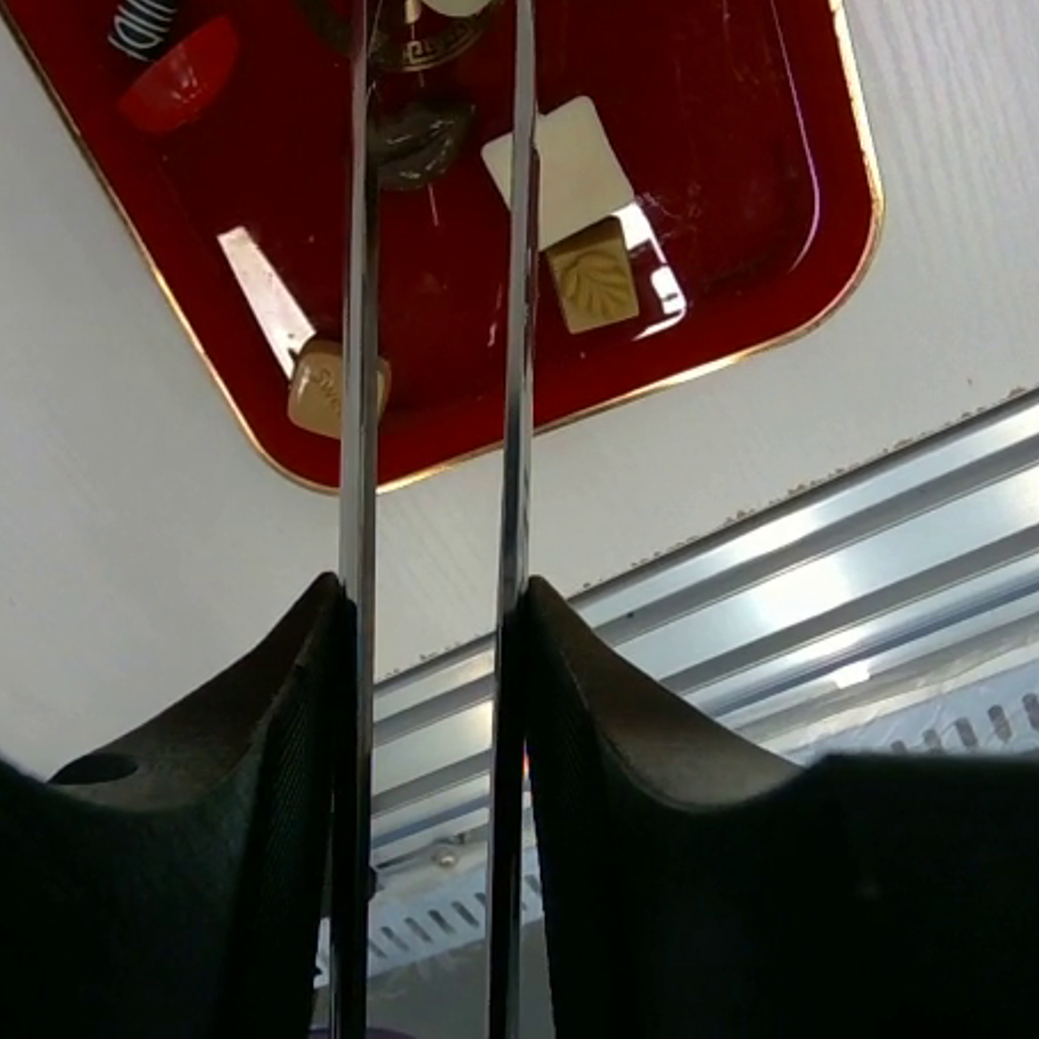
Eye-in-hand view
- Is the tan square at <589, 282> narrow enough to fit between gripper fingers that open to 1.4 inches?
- Yes.
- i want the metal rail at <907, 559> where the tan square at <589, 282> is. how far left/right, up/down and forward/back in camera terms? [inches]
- 4.2 inches left, 2.8 inches up, 2.1 inches back.
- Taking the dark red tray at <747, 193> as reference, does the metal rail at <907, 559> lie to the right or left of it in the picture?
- Right.
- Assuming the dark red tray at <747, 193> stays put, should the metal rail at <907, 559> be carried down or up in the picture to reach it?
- Up.
